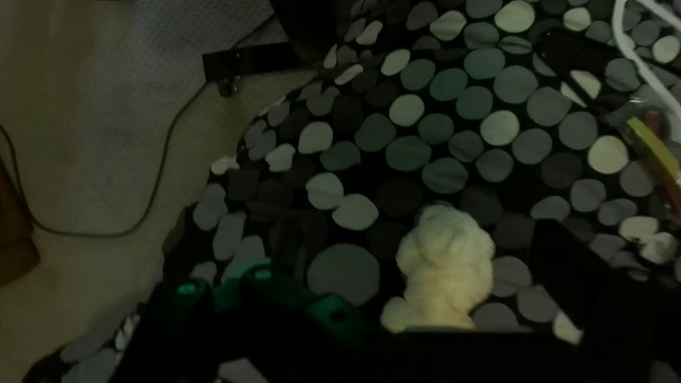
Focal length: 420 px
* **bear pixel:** 447,269
